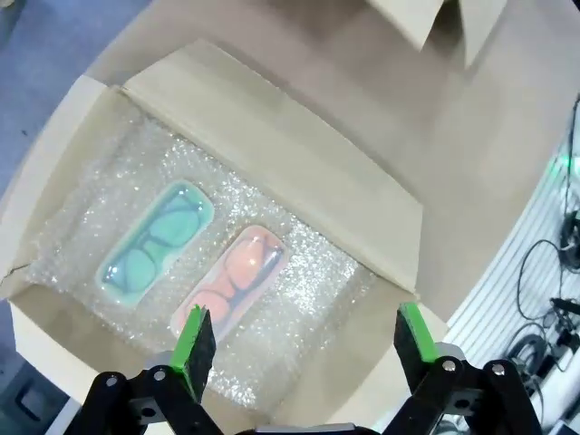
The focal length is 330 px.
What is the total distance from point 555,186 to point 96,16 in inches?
72.43

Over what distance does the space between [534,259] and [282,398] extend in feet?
2.168

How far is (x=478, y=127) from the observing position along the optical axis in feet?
1.329

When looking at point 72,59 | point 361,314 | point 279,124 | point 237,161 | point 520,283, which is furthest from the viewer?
point 72,59

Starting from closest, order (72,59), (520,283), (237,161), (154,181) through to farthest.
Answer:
(237,161)
(154,181)
(520,283)
(72,59)

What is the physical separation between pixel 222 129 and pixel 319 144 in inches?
4.35

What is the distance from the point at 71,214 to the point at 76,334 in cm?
14.5

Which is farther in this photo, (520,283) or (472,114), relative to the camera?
(520,283)

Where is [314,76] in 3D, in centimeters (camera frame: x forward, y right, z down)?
(36.4, 2.9, -17.3)

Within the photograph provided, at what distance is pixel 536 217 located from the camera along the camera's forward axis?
0.626 meters

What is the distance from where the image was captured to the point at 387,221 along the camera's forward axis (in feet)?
1.098

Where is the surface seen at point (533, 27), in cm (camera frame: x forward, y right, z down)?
(41.3, 45.9, -36.7)

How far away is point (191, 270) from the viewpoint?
1.223 ft

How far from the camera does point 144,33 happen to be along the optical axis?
332 millimetres

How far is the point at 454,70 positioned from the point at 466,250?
25.8 centimetres

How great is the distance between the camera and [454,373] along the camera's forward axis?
0.289 feet

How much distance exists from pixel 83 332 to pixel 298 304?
0.265 metres

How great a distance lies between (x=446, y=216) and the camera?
416 millimetres

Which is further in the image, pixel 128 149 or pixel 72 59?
pixel 72 59

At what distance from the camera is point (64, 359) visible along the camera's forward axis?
27.4 cm

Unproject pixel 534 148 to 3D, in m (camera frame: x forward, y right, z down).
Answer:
(0.431, 0.408, -0.124)

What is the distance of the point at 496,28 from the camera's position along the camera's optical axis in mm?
398

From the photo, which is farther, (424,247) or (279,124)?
(424,247)
